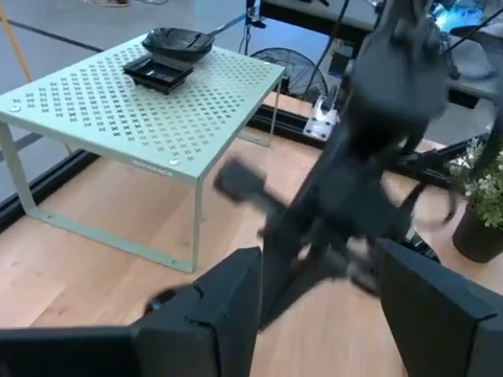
To aim the arm at the pale green perforated metal stand at (134,115), jog it 171 mm to the left and 8 mm up.
Along the tool axis, the pale green perforated metal stand at (134,115) sits beyond the tool tip by 273 mm.
